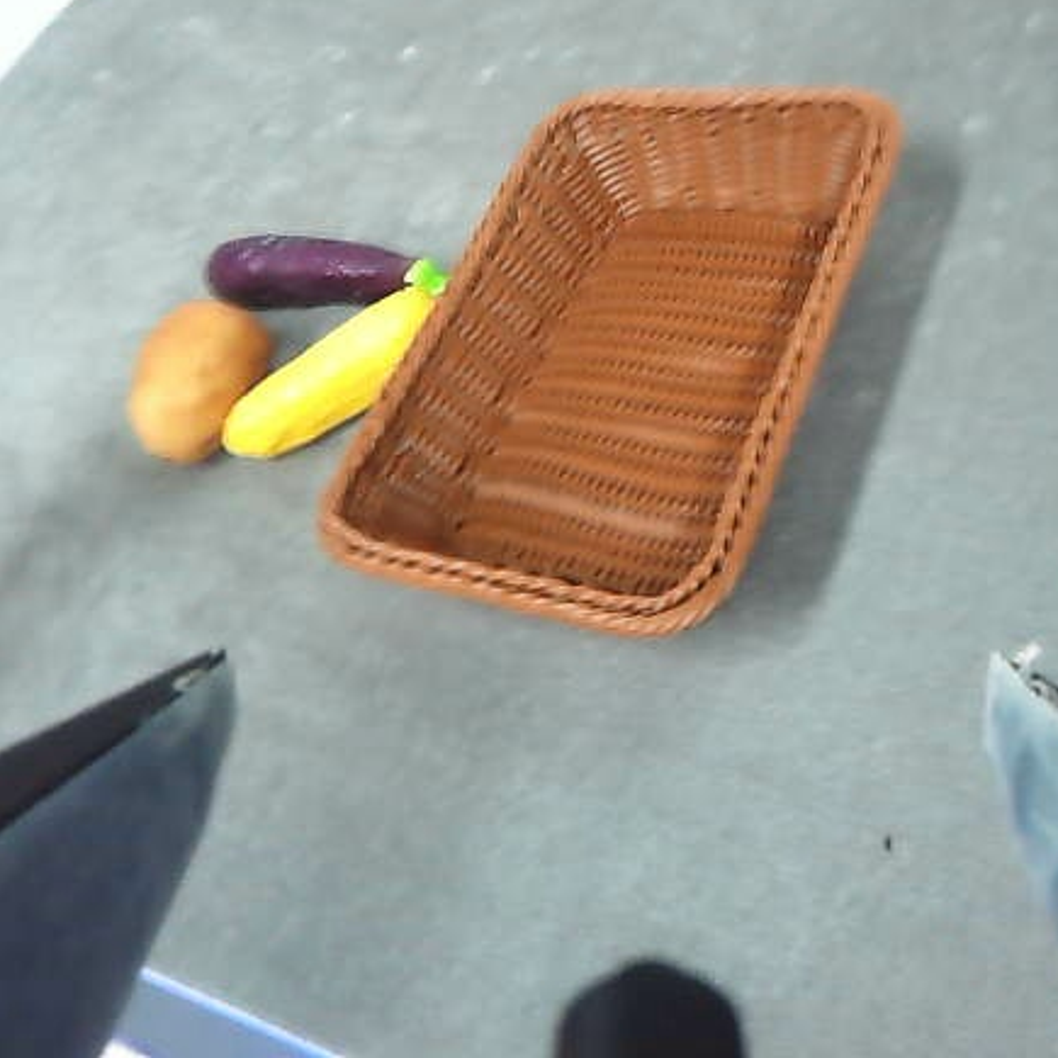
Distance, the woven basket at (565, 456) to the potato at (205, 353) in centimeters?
~20.3 cm
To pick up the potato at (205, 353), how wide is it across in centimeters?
~5.8 cm
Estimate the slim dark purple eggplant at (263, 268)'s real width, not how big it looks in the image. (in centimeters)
~3.7 cm
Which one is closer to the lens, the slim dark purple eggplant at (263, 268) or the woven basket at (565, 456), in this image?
the woven basket
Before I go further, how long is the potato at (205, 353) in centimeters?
~8.6 cm
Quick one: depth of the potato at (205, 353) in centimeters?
~56.7 cm
